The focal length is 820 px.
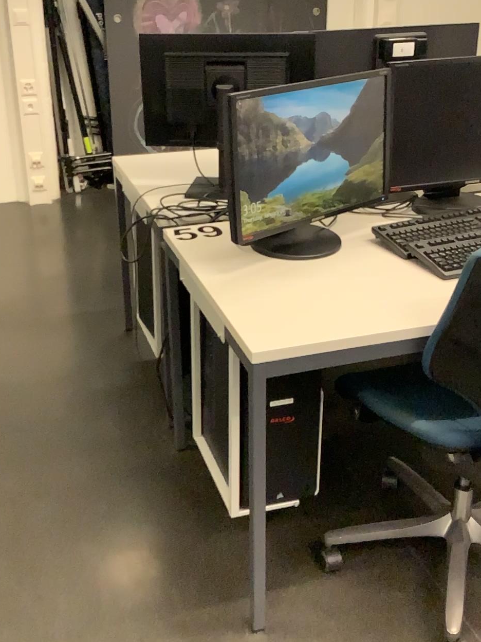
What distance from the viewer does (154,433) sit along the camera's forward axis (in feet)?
8.83

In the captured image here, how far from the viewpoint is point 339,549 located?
2.14 meters

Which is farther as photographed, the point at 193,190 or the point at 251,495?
the point at 193,190

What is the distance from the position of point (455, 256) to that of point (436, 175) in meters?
0.36

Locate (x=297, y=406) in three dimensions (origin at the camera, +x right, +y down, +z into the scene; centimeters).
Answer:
(14, 21, 207)

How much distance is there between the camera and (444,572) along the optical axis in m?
2.10

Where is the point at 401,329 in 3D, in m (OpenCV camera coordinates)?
(0.35, 0.02, 1.77)

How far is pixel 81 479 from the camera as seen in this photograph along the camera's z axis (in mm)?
2479

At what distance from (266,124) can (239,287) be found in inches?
15.7

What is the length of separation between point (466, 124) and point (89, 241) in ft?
8.17

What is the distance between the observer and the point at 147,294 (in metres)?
2.93

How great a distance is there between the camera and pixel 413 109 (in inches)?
88.7

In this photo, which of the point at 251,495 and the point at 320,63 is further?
the point at 320,63

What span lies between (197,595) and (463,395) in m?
0.82

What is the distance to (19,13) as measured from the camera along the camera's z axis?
448cm

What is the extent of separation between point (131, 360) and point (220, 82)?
1132mm

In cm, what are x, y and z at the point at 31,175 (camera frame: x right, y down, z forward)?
(-126, -88, 490)

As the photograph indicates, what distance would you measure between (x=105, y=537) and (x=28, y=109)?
10.5ft

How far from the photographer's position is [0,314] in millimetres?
3526

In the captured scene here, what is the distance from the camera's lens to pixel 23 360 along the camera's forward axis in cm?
315
